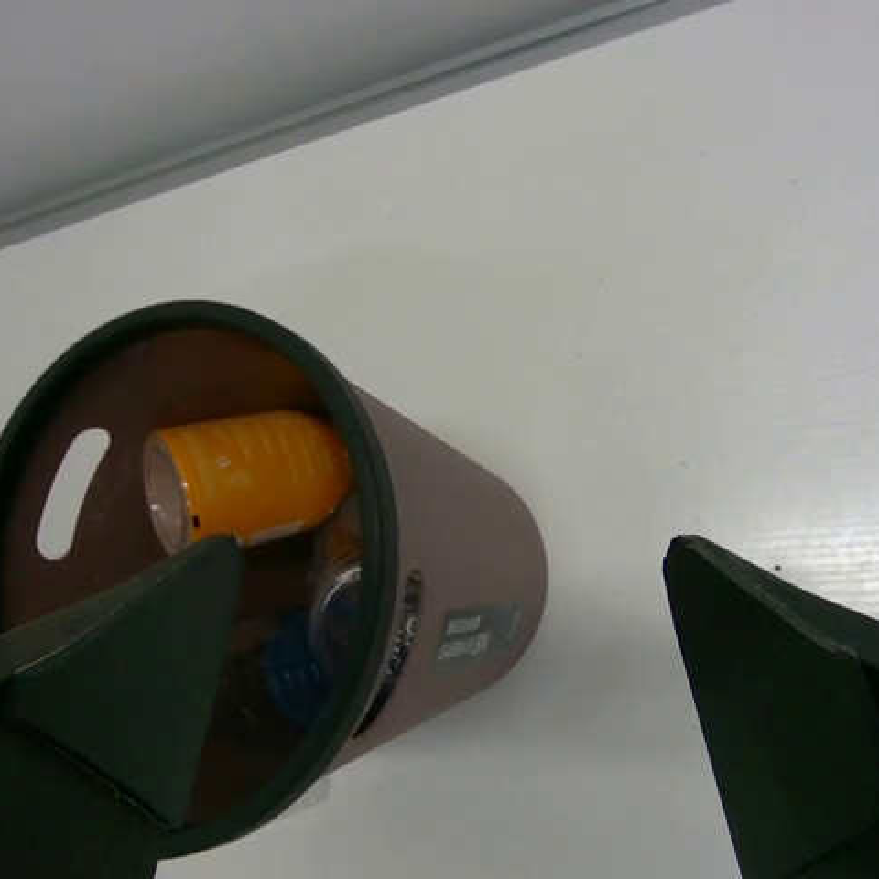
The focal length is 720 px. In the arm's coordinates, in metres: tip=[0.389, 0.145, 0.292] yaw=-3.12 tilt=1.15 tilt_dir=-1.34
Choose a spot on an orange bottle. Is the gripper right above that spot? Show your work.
Orange bottle: at (249, 477)
Spot straight below the gripper: (669, 600)
Offset right in the image ≈ -0.154 m
Offset up in the image ≈ 0.052 m
Image right, in the arm's axes = (cos(yaw), sin(yaw)) = (cos(-3.12), sin(-3.12)) = (-1.000, -0.022)
Image up, in the arm's axes = (-sin(yaw), cos(yaw)) = (0.022, -1.000)
Move = offset right × image right + offset up × image up = -0.154 × (-1.000, -0.022) + 0.052 × (0.022, -1.000) = (0.155, -0.049) m
New position = tip + move = (0.389, 0.145) + (0.155, -0.049) = (0.544, 0.096) m
Length of the move = √(0.155² + (-0.049)²) = 0.163 m
Lined up (within 0.02 m)? 0.163 ≥ 0.02, so no
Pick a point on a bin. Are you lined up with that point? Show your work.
Bin: at (497, 570)
Spot straight below the gripper: (669, 600)
Offset right in the image ≈ -0.064 m
Offset up in the image ≈ 0.012 m
Image right, in the arm's axes = (cos(yaw), sin(yaw)) = (cos(-3.12), sin(-3.12)) = (-1.000, -0.022)
Image up, in the arm's axes = (-sin(yaw), cos(yaw)) = (0.022, -1.000)
Move = offset right × image right + offset up × image up = -0.064 × (-1.000, -0.022) + 0.012 × (0.022, -1.000) = (0.064, -0.011) m
New position = tip + move = (0.389, 0.145) + (0.064, -0.011) = (0.453, 0.134) m
Length of the move = √(0.064² + (-0.011)²) = 0.065 m
Lined up (within 0.02 m)? 0.065 ≥ 0.02, so no
